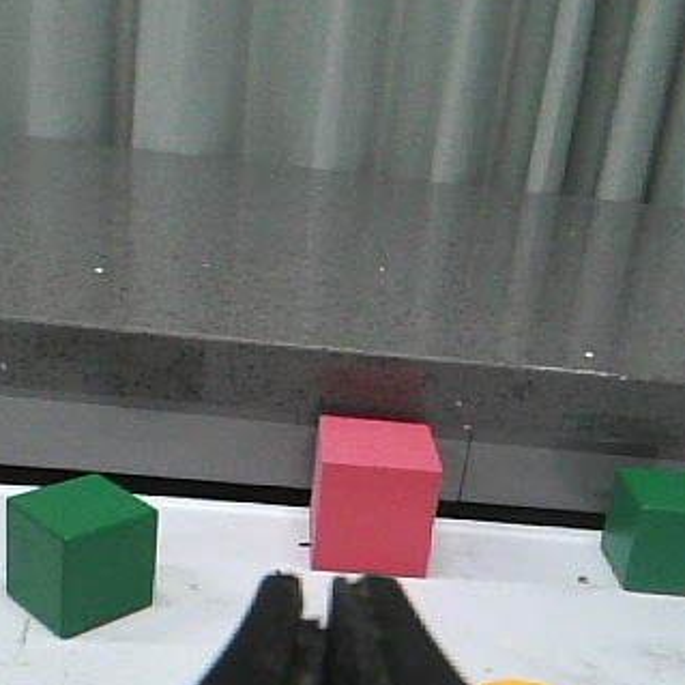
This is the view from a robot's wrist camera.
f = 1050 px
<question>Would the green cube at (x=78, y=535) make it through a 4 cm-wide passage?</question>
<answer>no</answer>
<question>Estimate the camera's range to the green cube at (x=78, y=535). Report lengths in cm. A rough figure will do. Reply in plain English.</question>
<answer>Maybe 44 cm.</answer>
